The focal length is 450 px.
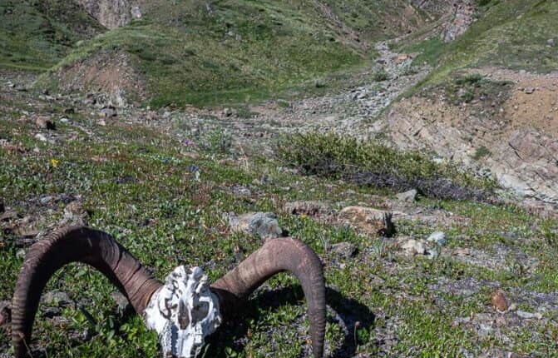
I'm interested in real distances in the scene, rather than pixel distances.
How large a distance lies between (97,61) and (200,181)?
27.3 m

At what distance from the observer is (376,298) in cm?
635

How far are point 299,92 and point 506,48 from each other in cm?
1381

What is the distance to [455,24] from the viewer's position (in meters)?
37.8

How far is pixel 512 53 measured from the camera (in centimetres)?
2361

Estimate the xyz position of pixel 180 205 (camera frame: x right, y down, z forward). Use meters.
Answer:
(-1.94, 0.50, 8.99)

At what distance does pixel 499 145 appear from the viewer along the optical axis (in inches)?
723

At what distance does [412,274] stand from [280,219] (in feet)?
9.32

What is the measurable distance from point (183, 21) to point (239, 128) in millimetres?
23558

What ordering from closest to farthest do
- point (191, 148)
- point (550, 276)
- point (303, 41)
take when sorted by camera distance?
point (550, 276) < point (191, 148) < point (303, 41)

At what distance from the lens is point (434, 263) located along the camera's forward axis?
766 cm

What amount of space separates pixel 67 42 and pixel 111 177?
215ft

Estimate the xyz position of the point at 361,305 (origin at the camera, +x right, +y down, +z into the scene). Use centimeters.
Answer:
(112, 170, 619)

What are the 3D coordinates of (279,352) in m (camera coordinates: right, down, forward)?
(0.00, 1.89, 5.06)

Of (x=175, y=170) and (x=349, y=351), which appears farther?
(x=175, y=170)

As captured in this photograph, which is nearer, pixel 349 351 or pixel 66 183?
pixel 349 351

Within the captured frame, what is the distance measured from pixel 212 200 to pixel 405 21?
65.9m

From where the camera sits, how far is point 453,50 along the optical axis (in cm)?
3130

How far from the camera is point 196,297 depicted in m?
4.56

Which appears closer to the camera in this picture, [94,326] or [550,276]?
[94,326]

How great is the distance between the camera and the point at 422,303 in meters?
6.40

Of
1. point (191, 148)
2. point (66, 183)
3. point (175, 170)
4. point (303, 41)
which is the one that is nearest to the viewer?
point (66, 183)

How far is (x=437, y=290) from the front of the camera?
6.86m
